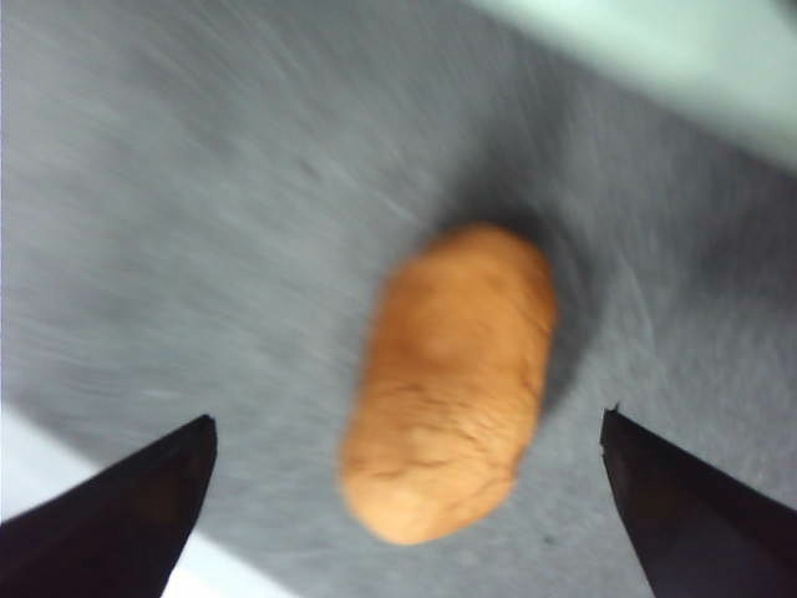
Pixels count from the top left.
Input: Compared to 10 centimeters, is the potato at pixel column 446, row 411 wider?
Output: No.
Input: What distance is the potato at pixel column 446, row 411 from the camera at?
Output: 13.4 centimeters.
